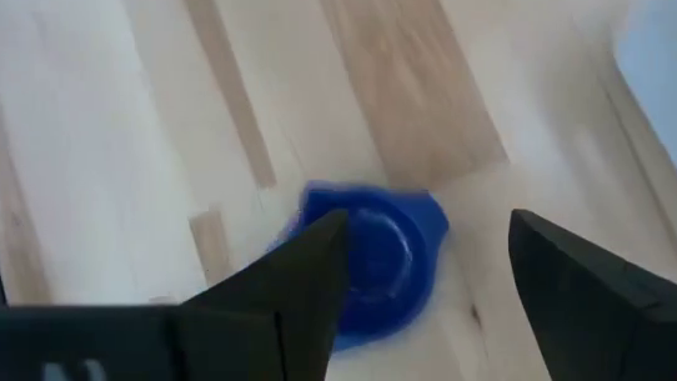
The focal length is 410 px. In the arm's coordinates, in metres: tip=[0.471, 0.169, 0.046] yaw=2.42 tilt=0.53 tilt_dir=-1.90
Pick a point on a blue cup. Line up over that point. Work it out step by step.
Blue cup: at (397, 219)
Where the gripper would land: (446, 222)
Error right in the picture ≈ -0.013 m
Error up in the picture ≈ 0.002 m
Picture right, in the arm's axes = (cos(yaw), sin(yaw)) = (cos(2.42), sin(2.42)) = (-0.751, 0.661)
Picture up, in the arm's axes = (-sin(yaw), cos(yaw)) = (-0.661, -0.751)
Move = error right × picture right + error up × picture up = -0.013 × (-0.751, 0.661) + 0.002 × (-0.661, -0.751) = (0.008, -0.010) m
New position = tip + move = (0.471, 0.169) + (0.008, -0.010) = (0.479, 0.159) m
Distance to move = √(0.008² + (-0.010)²) = 0.013 m
Already lined up (within 0.02 m)? 0.013 < 0.02, so yes
